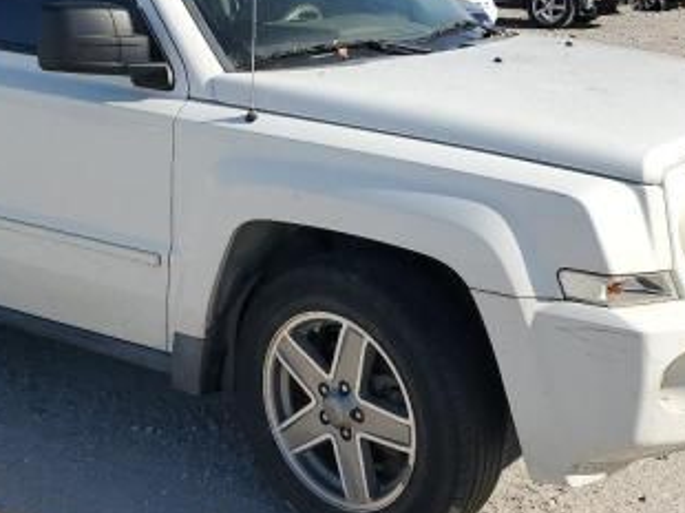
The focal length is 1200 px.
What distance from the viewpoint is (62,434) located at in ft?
13.9

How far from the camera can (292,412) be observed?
3682mm

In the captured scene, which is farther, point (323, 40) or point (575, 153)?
point (323, 40)

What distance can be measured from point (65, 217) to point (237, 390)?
80 cm

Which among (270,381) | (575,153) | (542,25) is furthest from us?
(542,25)

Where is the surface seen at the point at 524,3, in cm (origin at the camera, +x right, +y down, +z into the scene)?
(289, -404, 1923)

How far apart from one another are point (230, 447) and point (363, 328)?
3.56 feet

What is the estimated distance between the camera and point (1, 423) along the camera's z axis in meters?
4.31

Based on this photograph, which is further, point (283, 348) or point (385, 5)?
point (385, 5)

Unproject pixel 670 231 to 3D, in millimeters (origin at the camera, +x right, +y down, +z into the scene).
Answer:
(808, -64, 3031)

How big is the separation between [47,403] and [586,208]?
2.40 metres

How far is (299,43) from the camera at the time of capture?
384cm

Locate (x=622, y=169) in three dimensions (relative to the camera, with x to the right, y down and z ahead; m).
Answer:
(0.69, -0.22, 3.01)

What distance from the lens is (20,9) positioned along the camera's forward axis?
13.0 feet

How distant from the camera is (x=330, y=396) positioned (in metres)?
3.53

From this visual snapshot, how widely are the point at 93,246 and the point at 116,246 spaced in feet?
0.31

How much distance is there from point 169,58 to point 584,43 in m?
1.82

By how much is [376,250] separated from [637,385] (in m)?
0.82

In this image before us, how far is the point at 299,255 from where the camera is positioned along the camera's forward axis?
358cm

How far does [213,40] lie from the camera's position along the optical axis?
144 inches

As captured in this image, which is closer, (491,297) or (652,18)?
(491,297)

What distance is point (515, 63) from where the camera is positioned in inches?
157

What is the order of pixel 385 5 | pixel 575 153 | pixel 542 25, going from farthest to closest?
1. pixel 542 25
2. pixel 385 5
3. pixel 575 153
